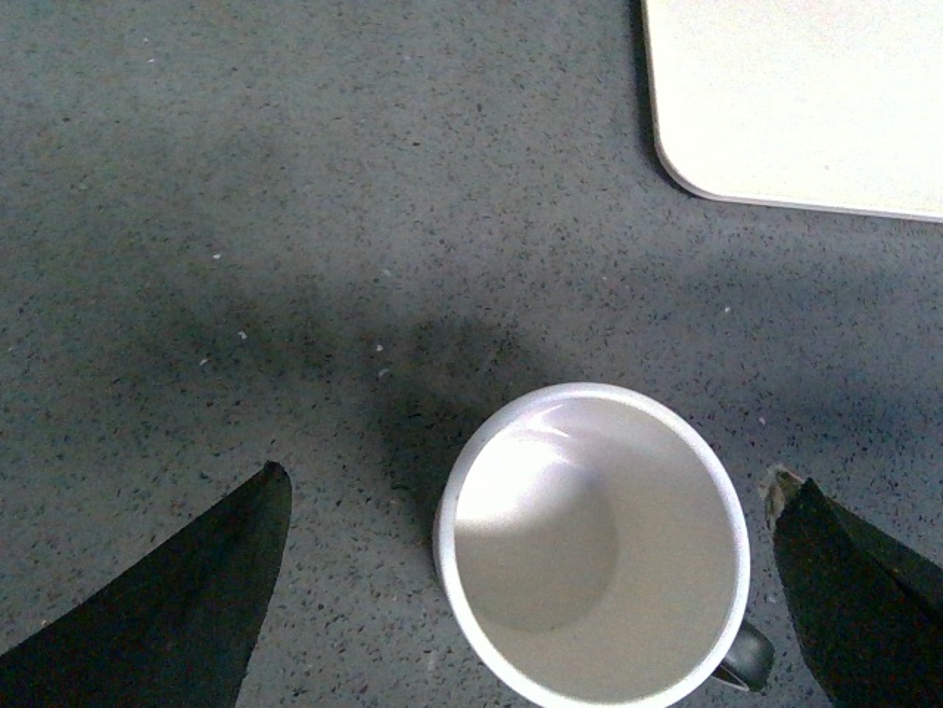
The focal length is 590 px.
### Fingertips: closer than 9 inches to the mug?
yep

